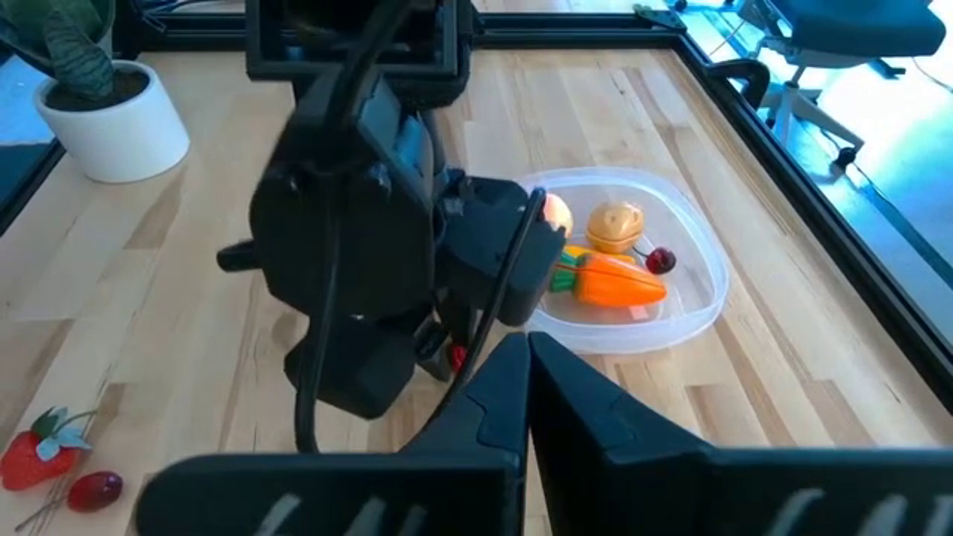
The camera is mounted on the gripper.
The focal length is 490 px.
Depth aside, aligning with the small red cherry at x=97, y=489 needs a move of 233 millimeters to the left and 158 millimeters down.
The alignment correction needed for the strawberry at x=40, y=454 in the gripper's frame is 262 millimeters to the left and 137 millimeters down.
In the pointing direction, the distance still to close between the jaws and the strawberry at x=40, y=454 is 122 millimeters.
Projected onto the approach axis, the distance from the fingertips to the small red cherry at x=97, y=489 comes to 118 millimeters.
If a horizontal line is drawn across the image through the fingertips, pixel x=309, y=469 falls below it.
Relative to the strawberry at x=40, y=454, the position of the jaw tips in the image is higher.
